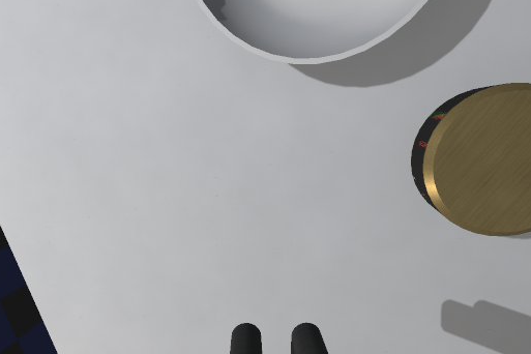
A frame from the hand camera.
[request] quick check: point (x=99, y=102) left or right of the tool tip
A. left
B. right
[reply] A
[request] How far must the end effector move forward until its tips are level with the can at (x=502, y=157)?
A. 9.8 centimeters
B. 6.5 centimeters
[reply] B
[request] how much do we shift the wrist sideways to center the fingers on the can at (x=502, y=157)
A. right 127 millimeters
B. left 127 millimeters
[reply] A
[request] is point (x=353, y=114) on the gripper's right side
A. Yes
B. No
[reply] A
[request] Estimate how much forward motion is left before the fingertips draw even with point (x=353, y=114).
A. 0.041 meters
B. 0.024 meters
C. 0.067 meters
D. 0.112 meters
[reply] D
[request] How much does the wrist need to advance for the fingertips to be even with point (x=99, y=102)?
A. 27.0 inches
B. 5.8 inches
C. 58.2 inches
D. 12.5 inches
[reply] B
